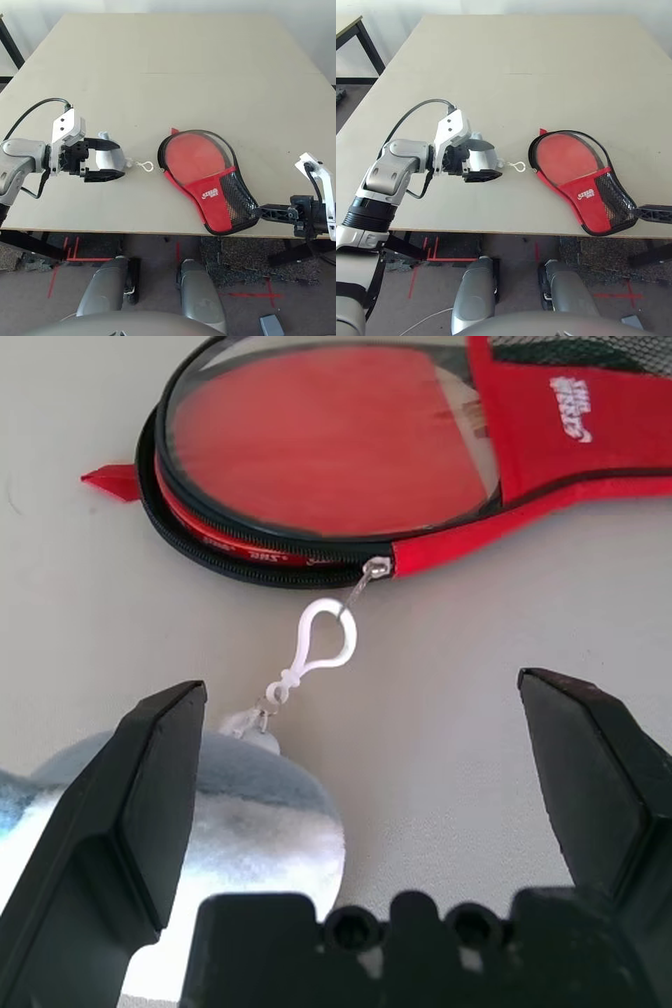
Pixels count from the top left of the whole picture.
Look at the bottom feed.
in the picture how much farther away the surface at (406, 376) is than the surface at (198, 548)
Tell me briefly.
Just about 68 mm.
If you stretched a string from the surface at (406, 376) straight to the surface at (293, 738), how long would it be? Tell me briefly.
~228 mm
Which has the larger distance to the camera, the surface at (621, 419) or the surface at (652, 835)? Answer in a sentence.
It's the surface at (621, 419).
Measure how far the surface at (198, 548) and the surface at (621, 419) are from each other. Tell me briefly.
Looks like 212 mm.
